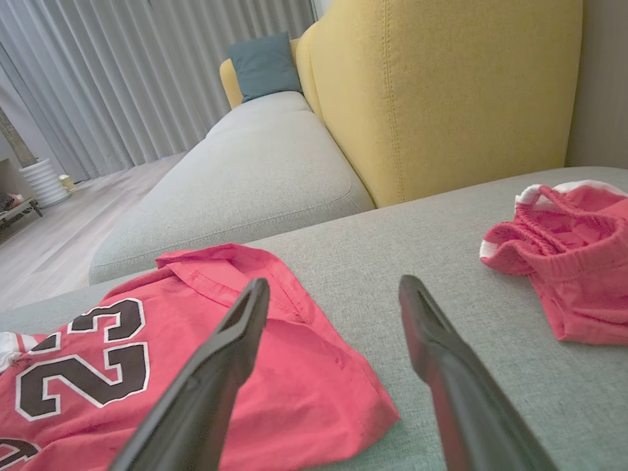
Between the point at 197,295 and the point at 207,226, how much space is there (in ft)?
1.037

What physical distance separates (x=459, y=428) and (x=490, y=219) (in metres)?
0.292

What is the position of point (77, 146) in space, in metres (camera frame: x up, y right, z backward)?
(0.935, -2.481, -3.522)

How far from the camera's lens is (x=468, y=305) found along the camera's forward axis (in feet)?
0.709

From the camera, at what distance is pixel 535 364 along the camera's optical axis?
16.8 cm

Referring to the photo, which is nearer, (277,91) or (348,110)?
(348,110)

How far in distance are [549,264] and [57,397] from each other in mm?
315

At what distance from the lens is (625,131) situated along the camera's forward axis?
416 millimetres

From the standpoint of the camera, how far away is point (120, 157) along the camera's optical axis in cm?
360.3

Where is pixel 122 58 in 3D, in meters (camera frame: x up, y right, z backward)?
(1.668, -1.809, -3.201)

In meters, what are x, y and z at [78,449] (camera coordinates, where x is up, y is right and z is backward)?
(-0.122, -0.135, -0.175)

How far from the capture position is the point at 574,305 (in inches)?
6.59

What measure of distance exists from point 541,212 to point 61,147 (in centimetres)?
441.4

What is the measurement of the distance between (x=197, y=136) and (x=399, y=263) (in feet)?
12.110

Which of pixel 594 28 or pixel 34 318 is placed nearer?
pixel 34 318

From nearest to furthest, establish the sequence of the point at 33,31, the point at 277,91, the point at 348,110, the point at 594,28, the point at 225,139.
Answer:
the point at 594,28 → the point at 348,110 → the point at 225,139 → the point at 277,91 → the point at 33,31

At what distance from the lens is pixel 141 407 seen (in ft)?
0.618

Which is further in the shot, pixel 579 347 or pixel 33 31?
pixel 33 31

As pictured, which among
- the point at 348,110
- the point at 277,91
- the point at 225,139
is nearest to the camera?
the point at 348,110

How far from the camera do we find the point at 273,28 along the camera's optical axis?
319.3 cm

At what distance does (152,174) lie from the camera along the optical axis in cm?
296.7

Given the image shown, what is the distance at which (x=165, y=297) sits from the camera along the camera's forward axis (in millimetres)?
279

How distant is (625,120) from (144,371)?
24.55 inches
